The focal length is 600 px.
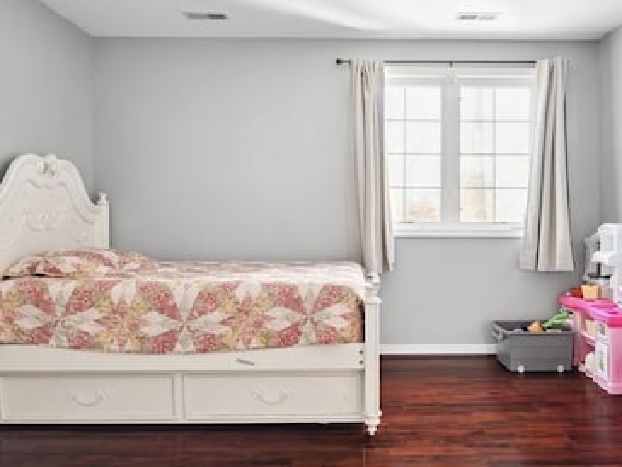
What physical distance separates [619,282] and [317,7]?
2540mm

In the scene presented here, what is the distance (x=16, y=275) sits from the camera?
3.15m

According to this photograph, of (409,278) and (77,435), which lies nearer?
(77,435)

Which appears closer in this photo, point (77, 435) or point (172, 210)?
point (77, 435)

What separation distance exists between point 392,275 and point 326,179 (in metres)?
0.85

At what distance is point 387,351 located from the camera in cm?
438

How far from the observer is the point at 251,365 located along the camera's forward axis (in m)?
2.89

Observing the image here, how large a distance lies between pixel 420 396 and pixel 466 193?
1.68 metres

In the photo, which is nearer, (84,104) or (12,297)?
(12,297)

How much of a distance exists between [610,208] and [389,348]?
6.16ft

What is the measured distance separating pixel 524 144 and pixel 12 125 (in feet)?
11.1

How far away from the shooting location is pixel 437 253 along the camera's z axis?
4.36m

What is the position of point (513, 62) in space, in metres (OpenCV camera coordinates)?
(1.49, -1.26, 4.28)

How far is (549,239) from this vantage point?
4166 mm

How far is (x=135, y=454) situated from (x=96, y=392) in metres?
0.46

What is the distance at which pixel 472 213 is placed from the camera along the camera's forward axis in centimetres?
440

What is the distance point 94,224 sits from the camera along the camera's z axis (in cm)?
418

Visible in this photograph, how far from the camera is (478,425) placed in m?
2.91

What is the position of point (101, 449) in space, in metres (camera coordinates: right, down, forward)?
(-0.94, 0.97, 2.76)

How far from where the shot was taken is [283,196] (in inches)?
173

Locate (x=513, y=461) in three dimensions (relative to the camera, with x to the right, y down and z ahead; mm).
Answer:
(857, 959, 2468)
